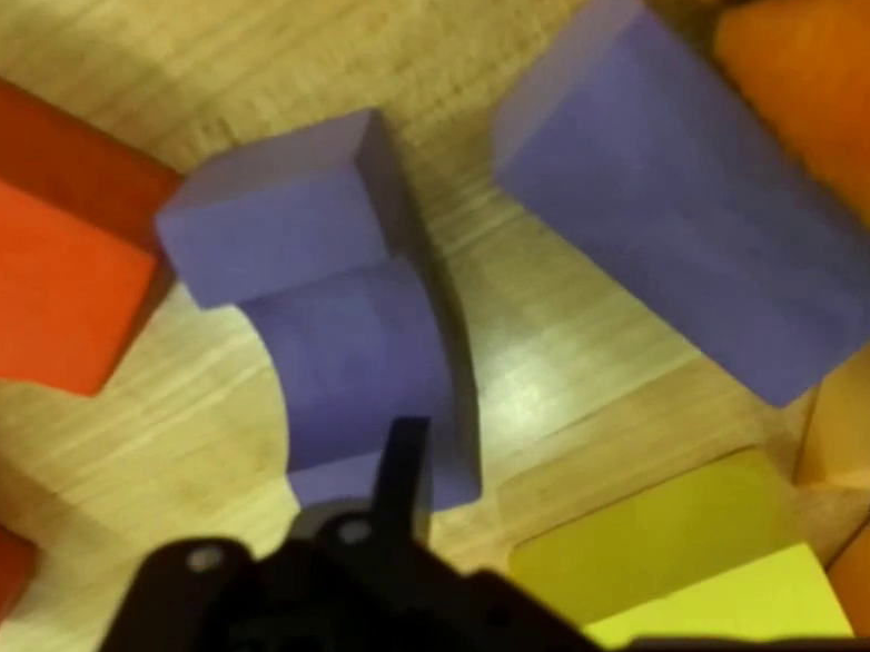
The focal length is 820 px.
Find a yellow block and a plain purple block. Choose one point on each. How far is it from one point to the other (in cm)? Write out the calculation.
Yellow block: pixel (705, 523), depth ≈ 19.6 cm
Plain purple block: pixel (641, 158), depth ≈ 13.3 cm
Gap in the image plane ≈ 7.6 cm
Depth gap = 19.6 - 13.3 = 6.3 cm
Straight-line distance = √(gap in the image plane² + depth gap²) = √(7.6² + 6.3²) = 9.9 cm
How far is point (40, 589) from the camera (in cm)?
22.5
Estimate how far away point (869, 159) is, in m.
0.105
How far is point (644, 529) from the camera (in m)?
0.203
